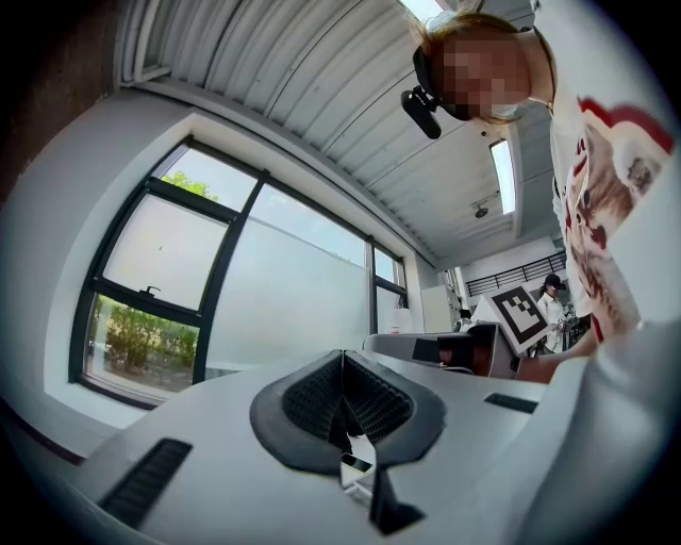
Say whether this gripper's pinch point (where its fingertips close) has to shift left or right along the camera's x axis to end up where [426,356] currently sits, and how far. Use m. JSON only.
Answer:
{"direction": "right", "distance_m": 0.069}

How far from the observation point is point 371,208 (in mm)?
2082

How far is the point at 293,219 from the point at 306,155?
0.688m

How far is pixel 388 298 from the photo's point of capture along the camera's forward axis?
2384mm

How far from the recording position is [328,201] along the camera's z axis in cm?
187.4

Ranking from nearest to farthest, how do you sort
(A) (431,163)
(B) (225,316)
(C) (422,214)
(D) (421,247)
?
1. (B) (225,316)
2. (A) (431,163)
3. (C) (422,214)
4. (D) (421,247)

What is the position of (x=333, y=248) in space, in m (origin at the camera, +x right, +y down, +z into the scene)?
(-0.084, -0.273, 1.930)

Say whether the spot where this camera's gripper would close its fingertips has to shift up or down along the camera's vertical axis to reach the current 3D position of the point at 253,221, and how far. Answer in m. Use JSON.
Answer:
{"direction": "up", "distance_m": 0.505}

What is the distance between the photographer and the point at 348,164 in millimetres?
1695

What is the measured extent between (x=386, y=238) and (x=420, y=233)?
2.743 ft

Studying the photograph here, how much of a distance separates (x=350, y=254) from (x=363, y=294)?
543 millimetres

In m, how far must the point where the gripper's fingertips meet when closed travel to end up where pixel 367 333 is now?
1.905

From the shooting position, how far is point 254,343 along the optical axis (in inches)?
41.78

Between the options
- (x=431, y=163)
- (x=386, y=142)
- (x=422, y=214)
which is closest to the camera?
(x=386, y=142)

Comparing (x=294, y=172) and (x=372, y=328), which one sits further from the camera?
(x=372, y=328)

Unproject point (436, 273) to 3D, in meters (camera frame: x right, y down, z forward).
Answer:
(2.385, 0.051, 3.632)

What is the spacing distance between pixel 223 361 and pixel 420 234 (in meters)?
3.327

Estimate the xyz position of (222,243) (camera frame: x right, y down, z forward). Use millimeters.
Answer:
(-885, -209, 1043)

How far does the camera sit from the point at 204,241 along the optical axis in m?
0.982

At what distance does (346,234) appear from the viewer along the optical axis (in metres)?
2.190

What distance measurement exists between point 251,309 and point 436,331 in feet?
7.650

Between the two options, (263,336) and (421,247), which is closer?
(263,336)

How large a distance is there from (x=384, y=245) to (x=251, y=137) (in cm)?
237.7

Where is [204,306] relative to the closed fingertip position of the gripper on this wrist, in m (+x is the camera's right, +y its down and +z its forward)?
(-0.888, 0.175, 0.738)

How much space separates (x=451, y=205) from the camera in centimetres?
210.1

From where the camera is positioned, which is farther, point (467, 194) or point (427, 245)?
point (427, 245)

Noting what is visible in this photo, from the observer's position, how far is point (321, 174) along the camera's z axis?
162.2 cm
